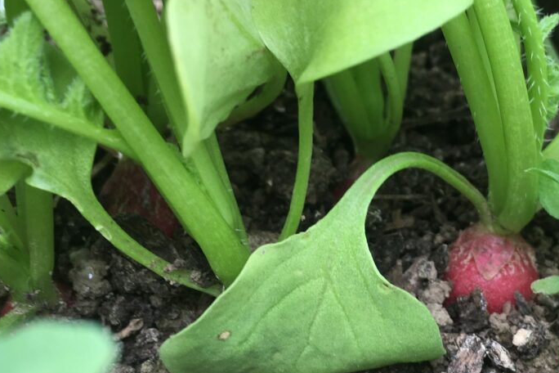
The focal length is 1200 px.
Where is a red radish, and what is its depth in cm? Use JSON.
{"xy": [490, 267], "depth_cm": 31.2}
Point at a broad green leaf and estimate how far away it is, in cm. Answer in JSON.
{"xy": [198, 7], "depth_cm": 23.7}
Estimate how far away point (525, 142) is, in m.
0.30
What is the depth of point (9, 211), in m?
0.30
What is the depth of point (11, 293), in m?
0.31
